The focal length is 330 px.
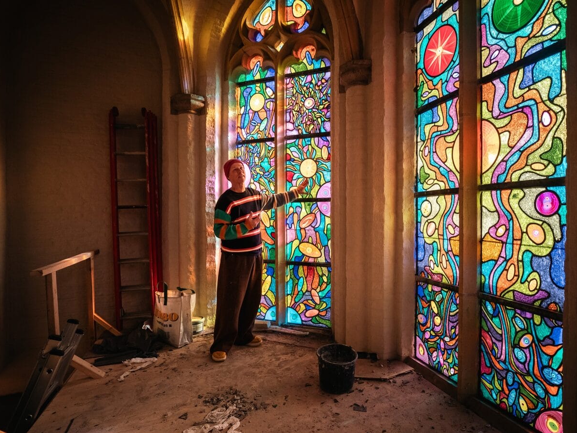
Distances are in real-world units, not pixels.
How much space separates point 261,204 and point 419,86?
6.21ft

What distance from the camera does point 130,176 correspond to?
14.2 ft

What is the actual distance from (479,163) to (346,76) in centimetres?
157

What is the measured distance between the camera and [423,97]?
2.89m

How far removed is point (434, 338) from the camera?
276cm

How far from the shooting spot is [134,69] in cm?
431

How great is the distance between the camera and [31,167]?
407 centimetres

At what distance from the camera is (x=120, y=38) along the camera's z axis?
169 inches

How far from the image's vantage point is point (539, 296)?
6.12ft

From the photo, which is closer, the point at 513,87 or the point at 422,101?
the point at 513,87

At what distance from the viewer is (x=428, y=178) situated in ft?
9.29

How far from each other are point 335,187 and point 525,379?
2.21m

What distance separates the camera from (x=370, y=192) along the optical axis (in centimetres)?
318

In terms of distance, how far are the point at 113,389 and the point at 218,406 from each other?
97 centimetres

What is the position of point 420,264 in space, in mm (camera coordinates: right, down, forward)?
(1214, 437, 2960)

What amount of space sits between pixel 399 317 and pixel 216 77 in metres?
3.57

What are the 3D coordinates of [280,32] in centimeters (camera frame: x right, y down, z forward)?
(-9, -224, 399)

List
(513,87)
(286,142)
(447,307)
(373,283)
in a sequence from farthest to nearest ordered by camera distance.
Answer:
1. (286,142)
2. (373,283)
3. (447,307)
4. (513,87)

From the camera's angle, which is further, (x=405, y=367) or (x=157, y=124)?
(x=157, y=124)

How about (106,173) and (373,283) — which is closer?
(373,283)

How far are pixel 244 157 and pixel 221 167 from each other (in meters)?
0.33

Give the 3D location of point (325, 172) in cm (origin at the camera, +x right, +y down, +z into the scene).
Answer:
(43, -51, 378)

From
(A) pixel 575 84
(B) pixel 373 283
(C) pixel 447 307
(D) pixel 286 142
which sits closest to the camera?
(A) pixel 575 84
